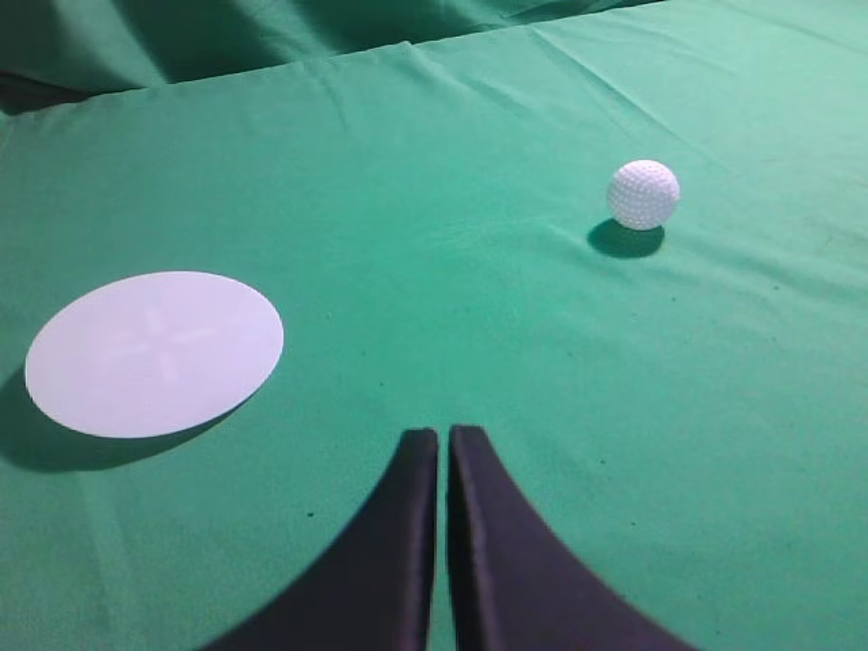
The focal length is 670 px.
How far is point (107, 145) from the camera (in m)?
0.543
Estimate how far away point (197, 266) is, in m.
0.400
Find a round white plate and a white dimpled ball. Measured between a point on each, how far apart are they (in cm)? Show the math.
Round white plate: pixel (155, 353), depth ≈ 33.1 cm
White dimpled ball: pixel (643, 189), depth ≈ 36.9 cm
Gap across the image ≈ 26.7 cm
Depth gap = 36.9 − 33.1 = 3.8 cm
Straight-line distance = √(gap across the image² + depth gap²) = √(26.7² + 3.8²) = 27.0 cm
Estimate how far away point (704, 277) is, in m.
0.359
